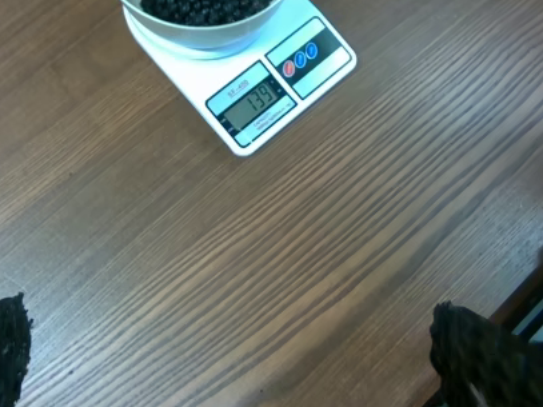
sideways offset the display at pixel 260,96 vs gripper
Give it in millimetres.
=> 18 millimetres right
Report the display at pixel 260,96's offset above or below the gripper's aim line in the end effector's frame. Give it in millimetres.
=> 42 millimetres down
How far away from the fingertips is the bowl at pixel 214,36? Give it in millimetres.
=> 277 millimetres
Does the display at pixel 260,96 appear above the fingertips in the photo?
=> yes
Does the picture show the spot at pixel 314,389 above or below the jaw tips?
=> below
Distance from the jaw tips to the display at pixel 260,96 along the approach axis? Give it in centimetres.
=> 31.4 centimetres
